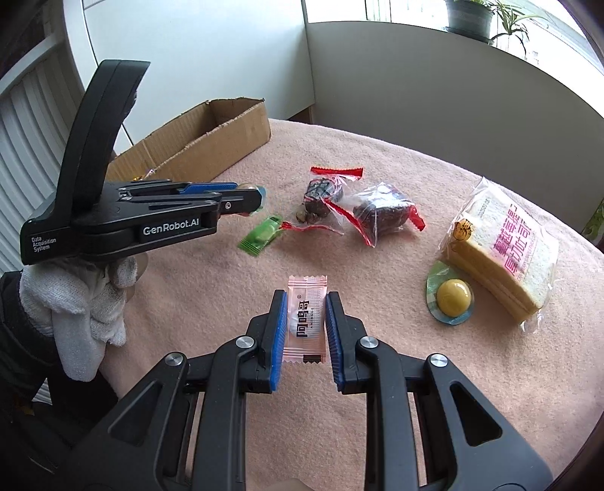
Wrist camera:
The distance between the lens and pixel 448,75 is 0.404 m.
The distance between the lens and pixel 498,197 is 0.144 m.
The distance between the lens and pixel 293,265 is 0.182 m.
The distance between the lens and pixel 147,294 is 0.176 m.
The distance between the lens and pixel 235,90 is 0.468 m.
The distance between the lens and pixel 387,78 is 0.521 m.
